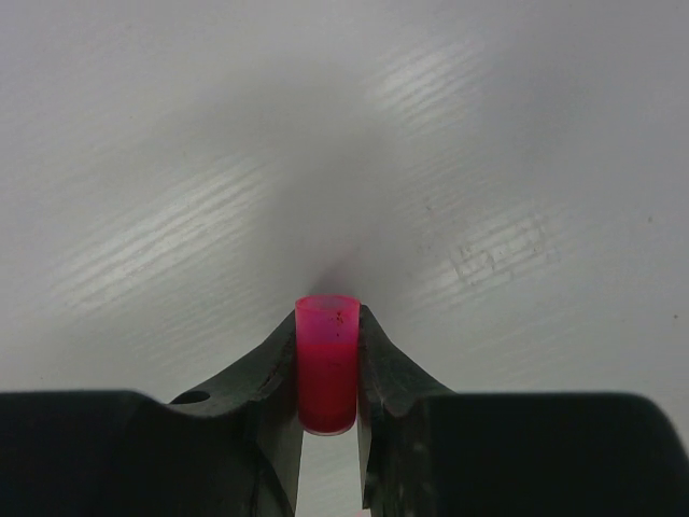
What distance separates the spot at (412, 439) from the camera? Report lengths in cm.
3.8
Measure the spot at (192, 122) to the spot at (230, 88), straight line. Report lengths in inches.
0.7
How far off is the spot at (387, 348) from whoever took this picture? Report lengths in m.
0.101
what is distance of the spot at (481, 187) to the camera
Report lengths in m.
0.148
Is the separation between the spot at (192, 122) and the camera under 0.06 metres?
Nope.
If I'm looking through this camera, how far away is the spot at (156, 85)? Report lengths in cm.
13.4
